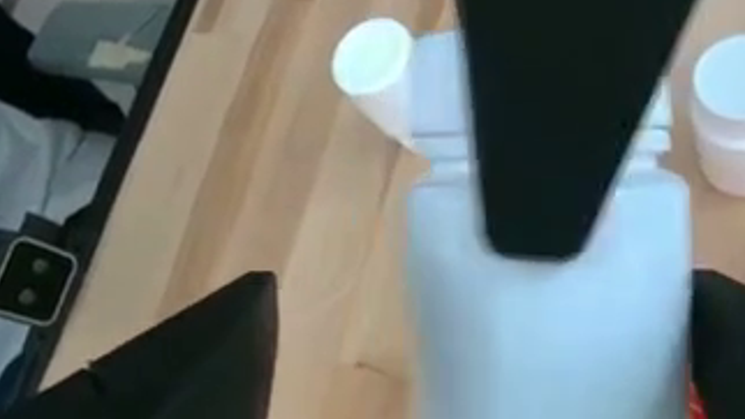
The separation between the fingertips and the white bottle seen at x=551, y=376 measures 2.3 cm.
